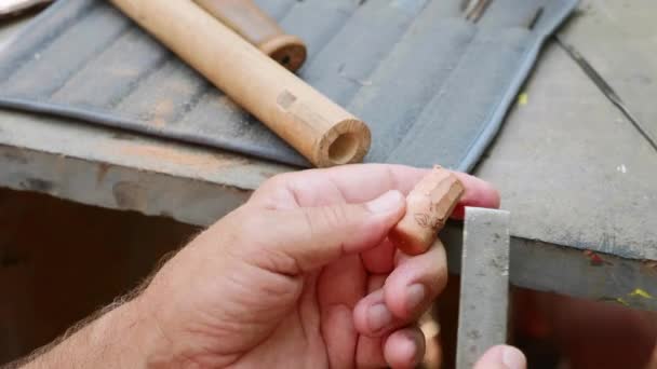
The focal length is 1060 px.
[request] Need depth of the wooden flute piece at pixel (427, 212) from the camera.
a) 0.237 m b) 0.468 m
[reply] b) 0.468 m
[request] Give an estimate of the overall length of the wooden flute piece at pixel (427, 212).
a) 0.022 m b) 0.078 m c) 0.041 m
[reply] c) 0.041 m
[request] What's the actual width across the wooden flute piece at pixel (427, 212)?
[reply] 0.020 m
